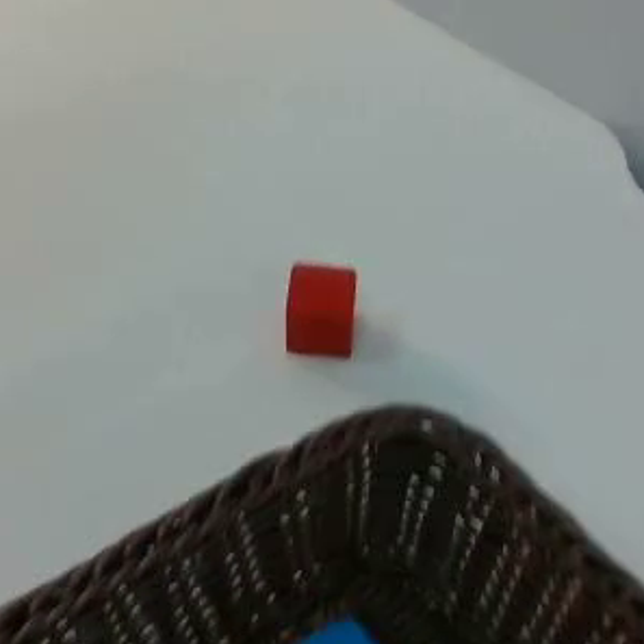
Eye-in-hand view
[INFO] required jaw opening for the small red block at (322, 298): 28mm.
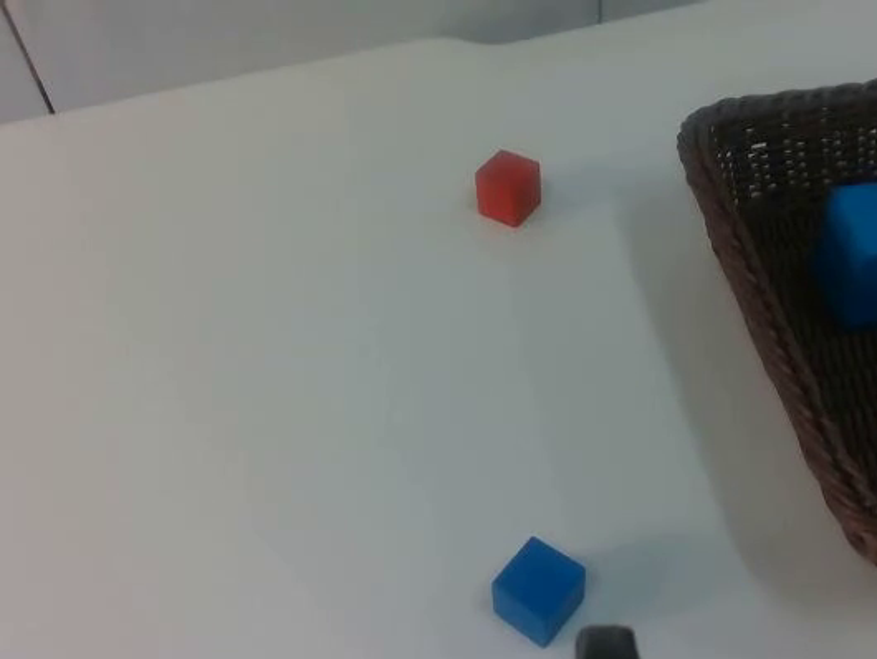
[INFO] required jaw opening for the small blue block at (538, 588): 34mm.
